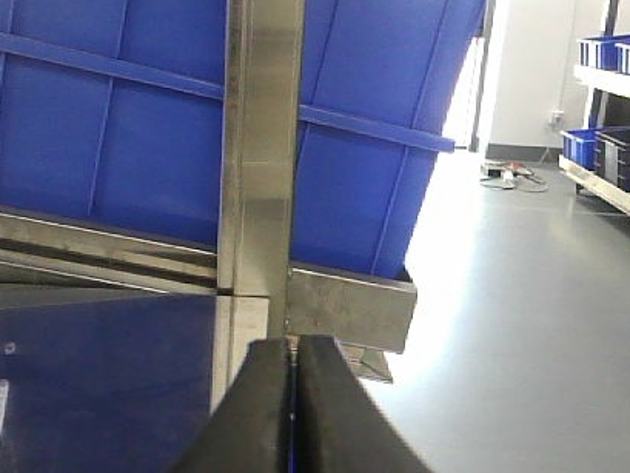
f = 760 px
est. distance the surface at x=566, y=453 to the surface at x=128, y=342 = 148.8 centimetres.
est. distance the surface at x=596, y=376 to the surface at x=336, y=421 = 226.8 centimetres.
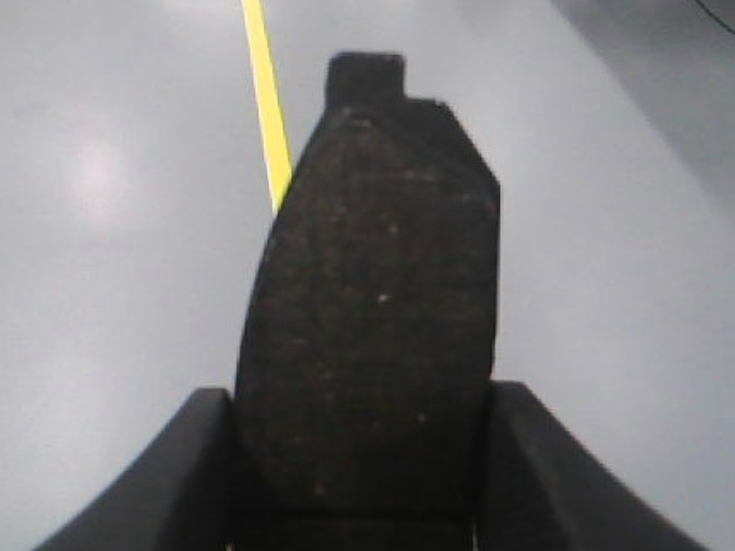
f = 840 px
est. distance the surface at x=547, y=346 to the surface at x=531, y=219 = 39.0 centimetres.
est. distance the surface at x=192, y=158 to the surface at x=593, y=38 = 134.2 centimetres.
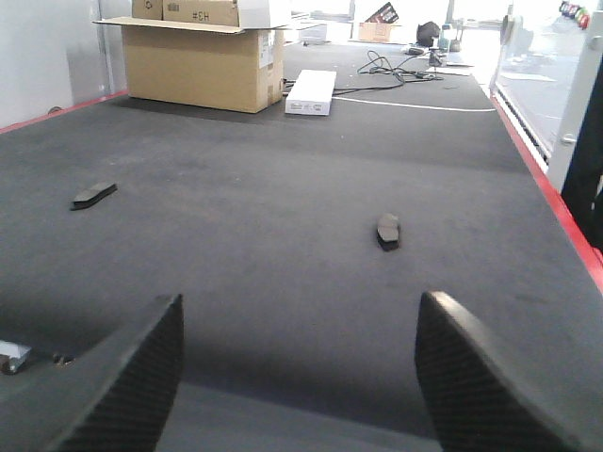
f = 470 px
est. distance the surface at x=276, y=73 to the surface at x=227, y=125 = 33.8 centimetres.
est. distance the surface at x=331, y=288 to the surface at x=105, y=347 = 55.1 centimetres.
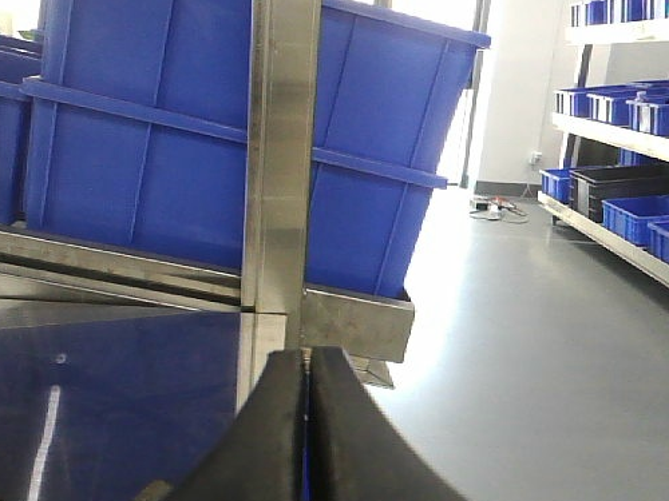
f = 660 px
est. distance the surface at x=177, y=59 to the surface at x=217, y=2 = 7.3 centimetres.
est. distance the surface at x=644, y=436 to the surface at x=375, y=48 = 174.5 centimetres.
